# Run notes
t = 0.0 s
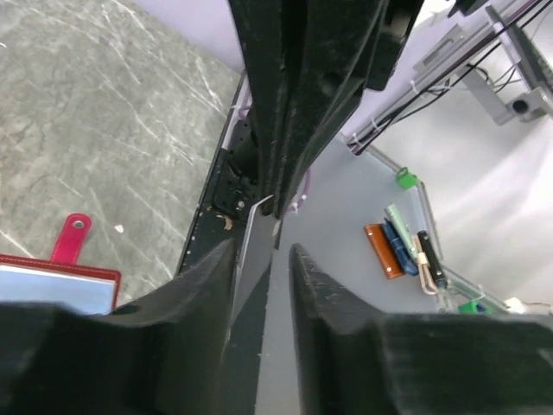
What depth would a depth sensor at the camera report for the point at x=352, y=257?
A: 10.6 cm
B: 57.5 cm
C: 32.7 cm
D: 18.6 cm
B

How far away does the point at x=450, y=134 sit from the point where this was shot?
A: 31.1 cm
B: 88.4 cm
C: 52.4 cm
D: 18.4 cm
B

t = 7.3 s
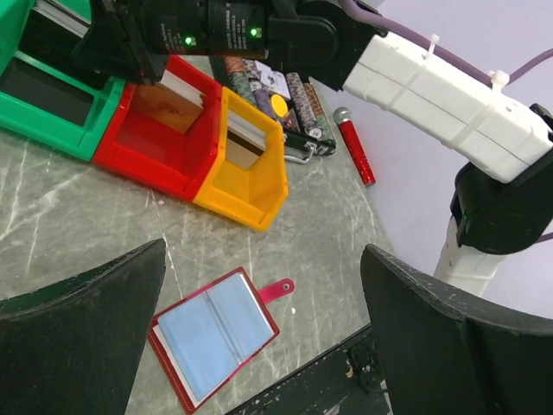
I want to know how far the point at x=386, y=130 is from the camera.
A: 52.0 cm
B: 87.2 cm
B

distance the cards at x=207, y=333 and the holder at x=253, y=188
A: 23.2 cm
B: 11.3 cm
A

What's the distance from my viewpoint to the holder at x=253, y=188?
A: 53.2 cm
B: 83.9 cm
A

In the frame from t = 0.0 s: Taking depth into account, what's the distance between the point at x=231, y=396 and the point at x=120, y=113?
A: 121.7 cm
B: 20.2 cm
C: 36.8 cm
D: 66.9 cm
C

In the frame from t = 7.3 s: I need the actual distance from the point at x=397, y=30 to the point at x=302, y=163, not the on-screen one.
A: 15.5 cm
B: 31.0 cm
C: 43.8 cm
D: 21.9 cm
C

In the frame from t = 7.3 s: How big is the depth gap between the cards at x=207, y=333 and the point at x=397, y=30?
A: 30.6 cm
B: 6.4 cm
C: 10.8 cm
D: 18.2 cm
C

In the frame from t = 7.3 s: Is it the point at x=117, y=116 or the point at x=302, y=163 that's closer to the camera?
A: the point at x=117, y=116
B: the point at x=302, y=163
A

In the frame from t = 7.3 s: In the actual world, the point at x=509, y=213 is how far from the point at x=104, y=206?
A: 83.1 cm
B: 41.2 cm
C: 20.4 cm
B

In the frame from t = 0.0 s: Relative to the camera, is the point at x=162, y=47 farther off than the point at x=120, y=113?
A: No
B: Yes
B

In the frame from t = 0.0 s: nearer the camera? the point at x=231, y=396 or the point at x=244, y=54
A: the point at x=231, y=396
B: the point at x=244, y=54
B

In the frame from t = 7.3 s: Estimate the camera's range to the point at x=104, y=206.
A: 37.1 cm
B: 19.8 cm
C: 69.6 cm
A

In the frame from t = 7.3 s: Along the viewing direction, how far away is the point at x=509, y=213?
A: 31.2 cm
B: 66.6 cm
A

